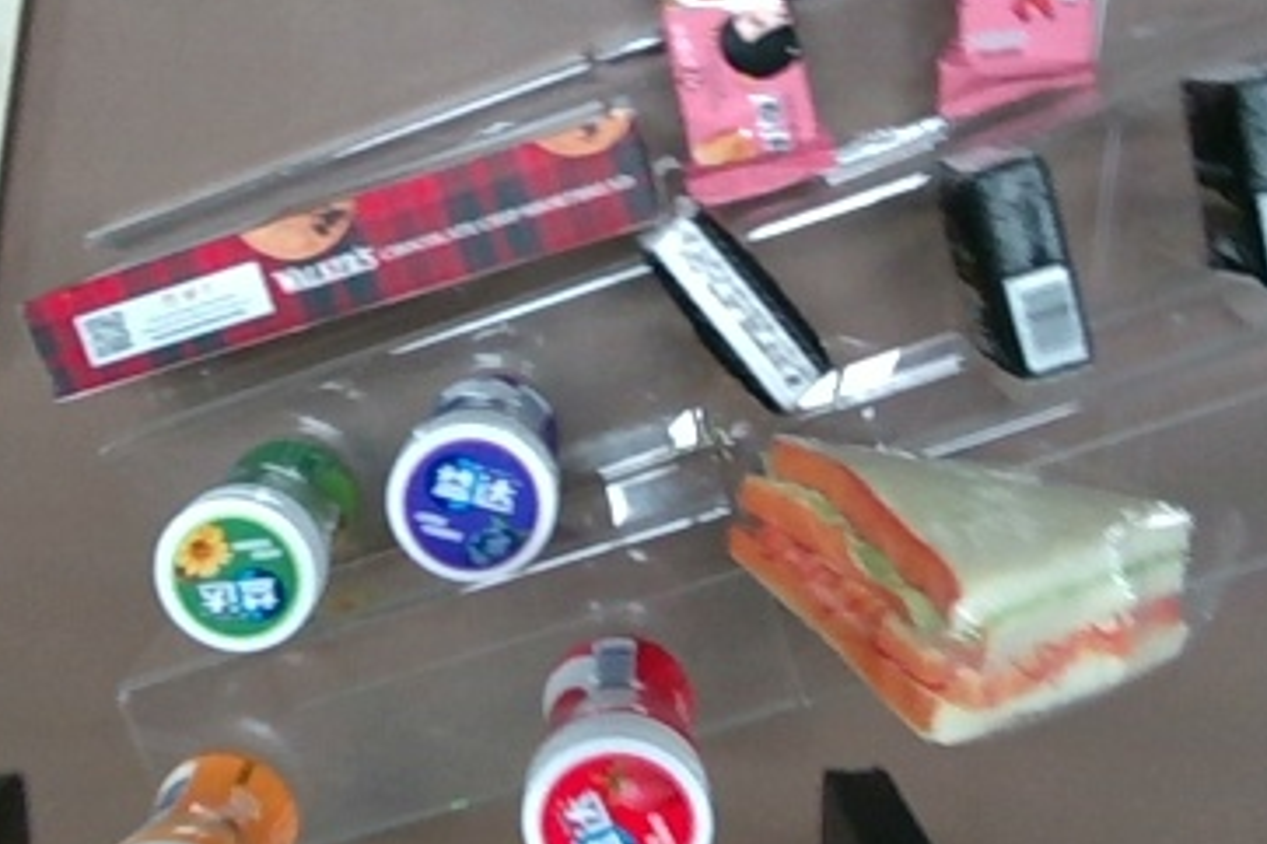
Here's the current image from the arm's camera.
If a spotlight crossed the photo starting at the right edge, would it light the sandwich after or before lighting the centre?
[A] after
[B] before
[B]
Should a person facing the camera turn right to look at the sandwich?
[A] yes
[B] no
[B]
